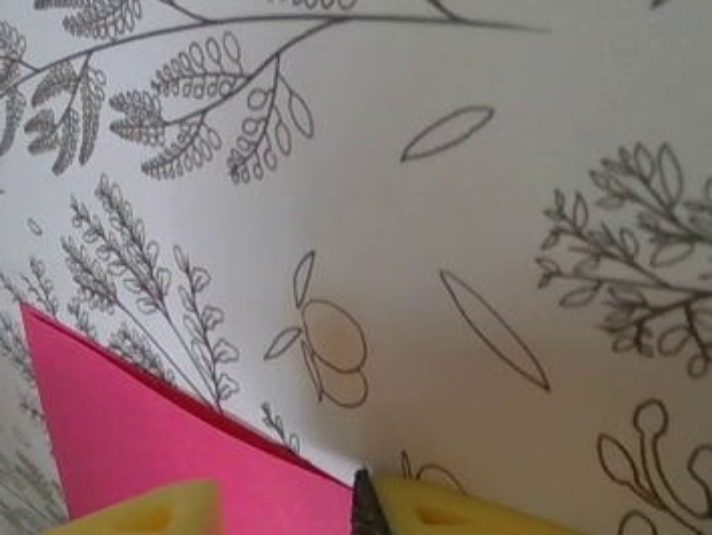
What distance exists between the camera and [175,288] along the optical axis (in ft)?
0.36

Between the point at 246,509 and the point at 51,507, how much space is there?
83 mm

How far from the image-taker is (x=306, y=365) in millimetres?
95

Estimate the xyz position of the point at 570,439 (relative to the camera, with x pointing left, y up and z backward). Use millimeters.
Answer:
(-19, -15, -74)

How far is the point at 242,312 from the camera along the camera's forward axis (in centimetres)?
10.0

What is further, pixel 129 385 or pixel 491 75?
pixel 129 385

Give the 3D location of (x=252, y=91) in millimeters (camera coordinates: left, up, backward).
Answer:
(11, 19, -84)

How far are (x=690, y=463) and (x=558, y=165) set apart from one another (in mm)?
26

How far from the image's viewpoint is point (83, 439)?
149mm

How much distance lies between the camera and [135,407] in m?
0.13

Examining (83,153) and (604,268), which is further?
(83,153)

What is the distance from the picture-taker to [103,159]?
10.9 cm

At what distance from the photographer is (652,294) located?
0.06m

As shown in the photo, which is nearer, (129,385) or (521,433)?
(521,433)

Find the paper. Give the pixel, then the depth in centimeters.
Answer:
[119,425], 13.5 centimeters

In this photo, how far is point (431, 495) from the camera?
0.280ft

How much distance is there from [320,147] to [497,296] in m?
0.02

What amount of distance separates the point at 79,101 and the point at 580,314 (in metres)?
0.08
